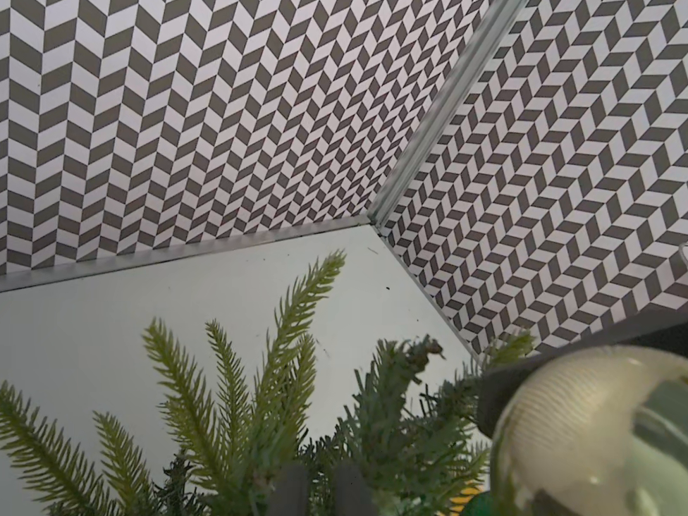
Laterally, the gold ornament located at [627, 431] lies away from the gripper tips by 0.059 meters to the right.
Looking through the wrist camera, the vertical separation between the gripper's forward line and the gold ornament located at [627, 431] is 0.018 meters up.
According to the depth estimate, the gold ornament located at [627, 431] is 0.083 meters from the camera.
